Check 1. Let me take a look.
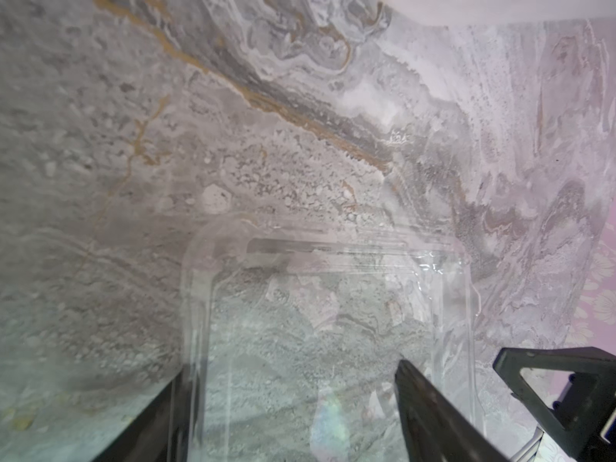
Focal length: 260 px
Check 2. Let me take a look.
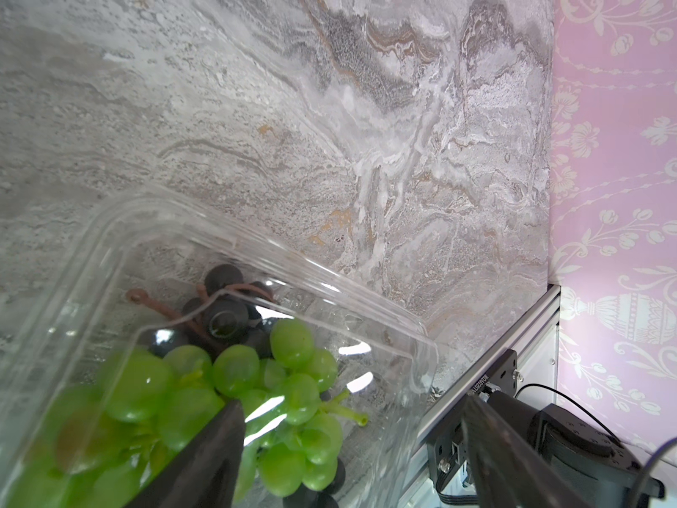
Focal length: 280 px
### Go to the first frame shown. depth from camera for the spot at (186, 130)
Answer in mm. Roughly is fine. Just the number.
83

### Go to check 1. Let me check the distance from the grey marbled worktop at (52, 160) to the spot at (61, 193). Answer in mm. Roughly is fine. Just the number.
8

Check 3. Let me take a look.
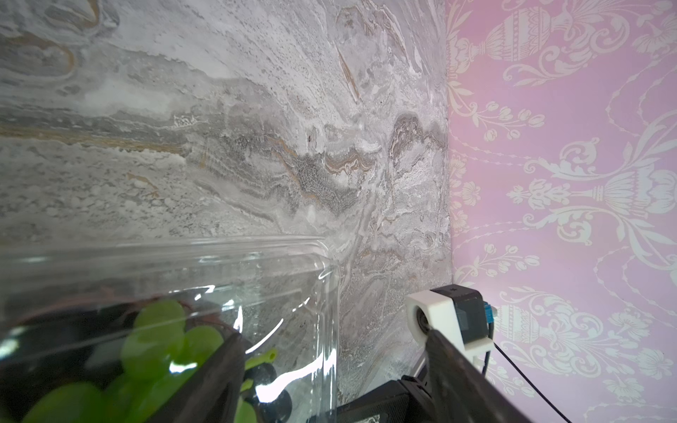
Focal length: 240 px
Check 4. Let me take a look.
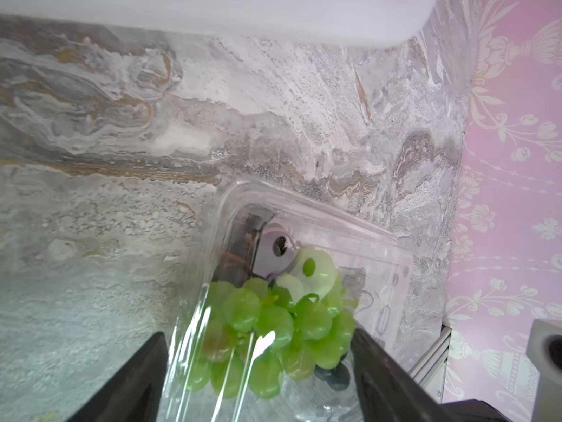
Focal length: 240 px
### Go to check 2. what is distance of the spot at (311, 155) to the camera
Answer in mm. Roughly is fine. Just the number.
183

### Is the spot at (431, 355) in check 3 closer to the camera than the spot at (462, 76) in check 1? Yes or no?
yes

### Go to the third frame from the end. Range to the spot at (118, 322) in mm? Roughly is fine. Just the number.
136

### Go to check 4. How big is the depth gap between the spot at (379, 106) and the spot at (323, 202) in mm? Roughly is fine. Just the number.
36

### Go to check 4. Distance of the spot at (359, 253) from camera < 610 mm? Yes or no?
yes

